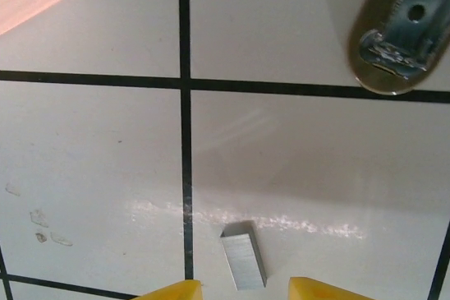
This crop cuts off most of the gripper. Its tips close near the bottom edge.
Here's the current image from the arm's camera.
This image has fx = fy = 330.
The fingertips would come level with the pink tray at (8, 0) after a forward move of 2.6 in.
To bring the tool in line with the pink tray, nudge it left.
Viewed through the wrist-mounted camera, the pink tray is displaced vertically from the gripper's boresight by 3.0 in up.
